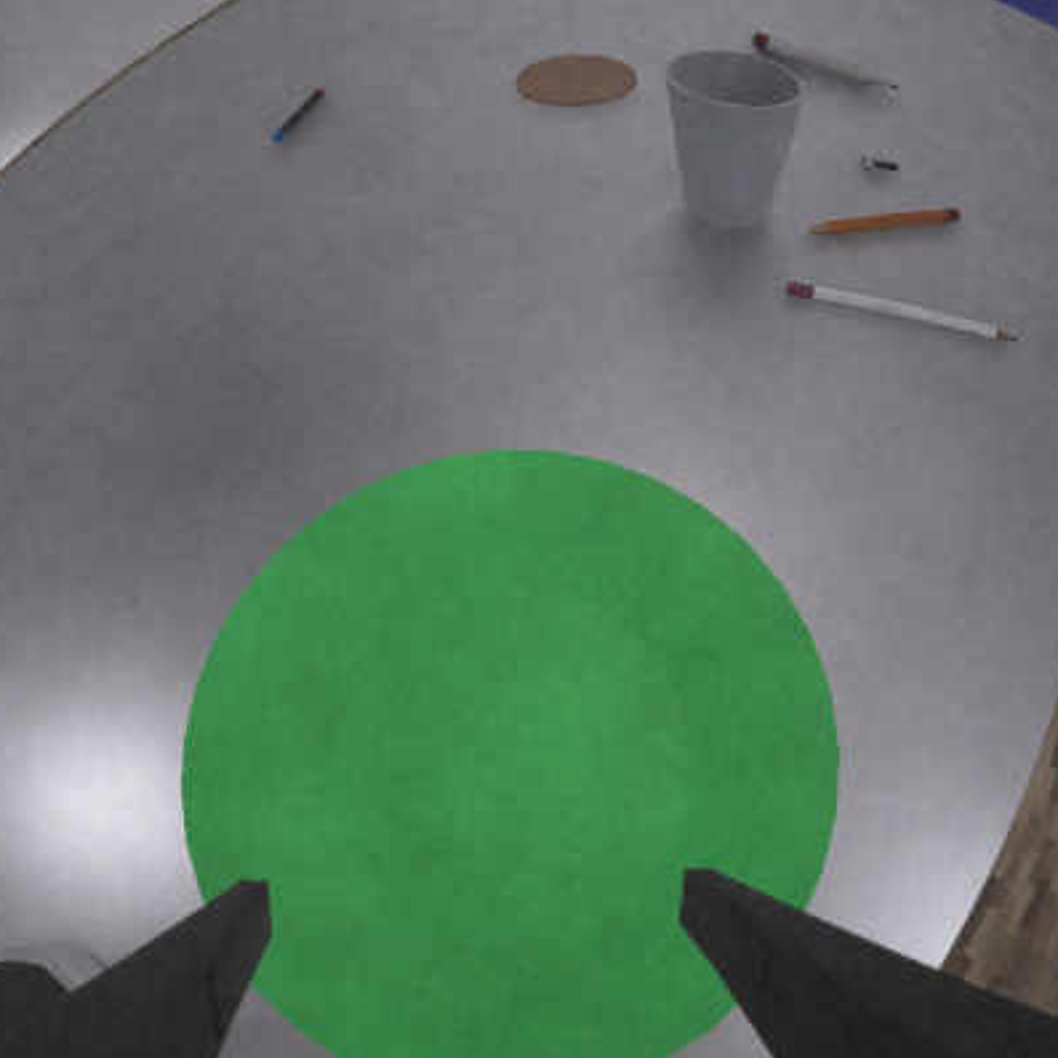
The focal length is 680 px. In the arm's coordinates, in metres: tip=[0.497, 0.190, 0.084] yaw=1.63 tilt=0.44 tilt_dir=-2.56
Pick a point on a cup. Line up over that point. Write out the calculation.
Cup: at (731, 137)
Going straight down, the gripper lands at: (533, 885)
Error right in the picture: about 0.142 m
Error up in the picture: about 0.337 m
Picture right, in the arm's axes = (cos(yaw), sin(yaw)) = (cos(1.63), sin(1.63)) = (-0.059, 0.998)
Picture up, in the arm's axes = (-sin(yaw), cos(yaw)) = (-0.998, -0.059)
Move = error right * picture right + error up * picture up = 0.142 * (-0.059, 0.998) + 0.337 * (-0.998, -0.059) = (-0.345, 0.122) m
New position = tip + move = (0.497, 0.190) + (-0.345, 0.122) = (0.152, 0.312) m
Length of the move = sqrt((-0.345)^2 + 0.122^2) = 0.366 m
Lined up already (within 0.02 m)? 0.366 >= 0.02, so no
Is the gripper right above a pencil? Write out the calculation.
Pencil: at (896, 310)
Going straight down, the gripper lands at: (533, 885)
Error right in the picture: about 0.227 m
Error up in the picture: about 0.264 m
Picture right, in the arm's axes = (cos(yaw), sin(yaw)) = (cos(1.63), sin(1.63)) = (-0.059, 0.998)
Picture up, in the arm's axes = (-sin(yaw), cos(yaw)) = (-0.998, -0.059)
Move = error right * picture right + error up * picture up = 0.227 * (-0.059, 0.998) + 0.264 * (-0.998, -0.059) = (-0.277, 0.211) m
New position = tip + move = (0.497, 0.190) + (-0.277, 0.211) = (0.220, 0.401) m
Length of the move = sqrt((-0.277)^2 + 0.211^2) = 0.348 m
Lined up (within 0.02 m)? 0.348 >= 0.02, so no
